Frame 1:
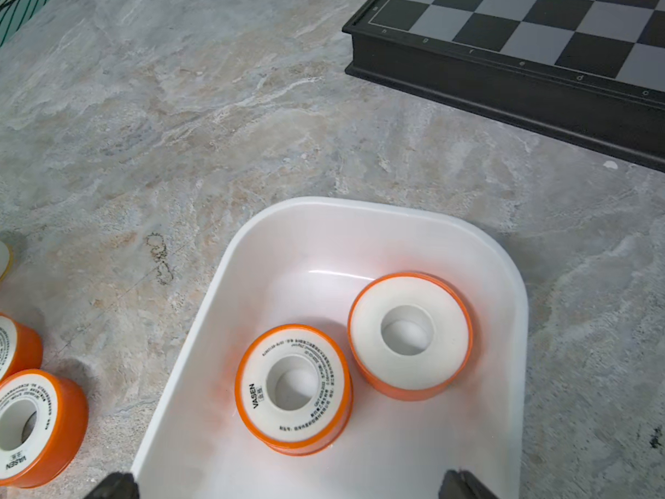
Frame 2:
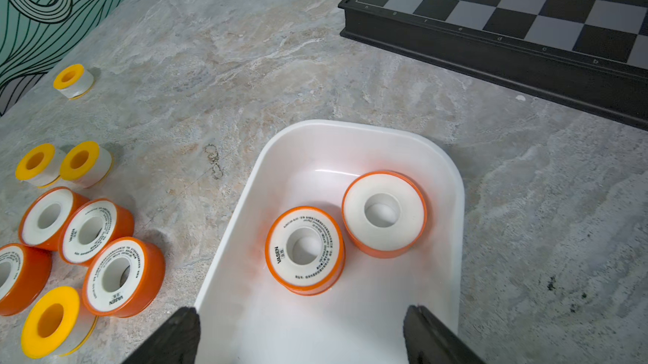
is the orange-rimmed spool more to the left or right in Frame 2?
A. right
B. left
B
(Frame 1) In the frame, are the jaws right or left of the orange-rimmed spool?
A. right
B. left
A
